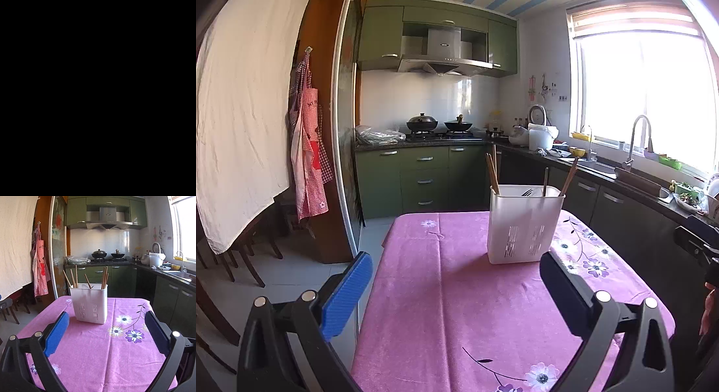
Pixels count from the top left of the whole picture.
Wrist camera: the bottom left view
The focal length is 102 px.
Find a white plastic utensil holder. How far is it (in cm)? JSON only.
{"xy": [90, 304], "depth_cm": 38.1}
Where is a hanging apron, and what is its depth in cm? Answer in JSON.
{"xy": [41, 269], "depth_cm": 116.2}
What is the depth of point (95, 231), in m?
2.166
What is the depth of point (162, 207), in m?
1.268
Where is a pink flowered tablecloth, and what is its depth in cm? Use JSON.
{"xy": [98, 350], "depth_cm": 27.6}
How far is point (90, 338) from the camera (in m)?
0.327
